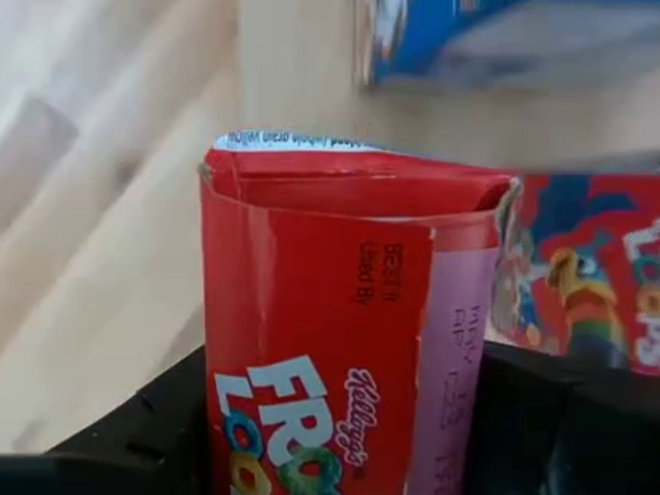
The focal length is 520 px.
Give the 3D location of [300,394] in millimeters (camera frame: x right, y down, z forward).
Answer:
(-4, 19, 65)

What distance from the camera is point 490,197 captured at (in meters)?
0.069

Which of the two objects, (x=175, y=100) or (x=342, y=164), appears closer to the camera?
(x=342, y=164)

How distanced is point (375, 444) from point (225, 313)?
0.026m

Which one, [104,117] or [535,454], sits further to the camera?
[104,117]

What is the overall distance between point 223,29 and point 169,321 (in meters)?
0.203

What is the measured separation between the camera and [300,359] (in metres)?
0.064

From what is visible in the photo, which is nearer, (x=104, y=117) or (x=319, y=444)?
(x=319, y=444)

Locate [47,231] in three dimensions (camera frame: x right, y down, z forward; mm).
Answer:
(-188, -11, 325)

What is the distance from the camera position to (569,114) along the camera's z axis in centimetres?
24.7

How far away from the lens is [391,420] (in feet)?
0.222

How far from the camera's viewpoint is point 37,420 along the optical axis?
334 mm

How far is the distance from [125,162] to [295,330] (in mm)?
310

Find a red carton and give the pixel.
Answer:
(316, 385)

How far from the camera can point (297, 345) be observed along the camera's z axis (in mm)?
64

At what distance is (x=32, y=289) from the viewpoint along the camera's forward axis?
0.326 meters

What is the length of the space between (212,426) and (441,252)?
3.9cm

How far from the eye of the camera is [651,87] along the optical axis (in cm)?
25.6
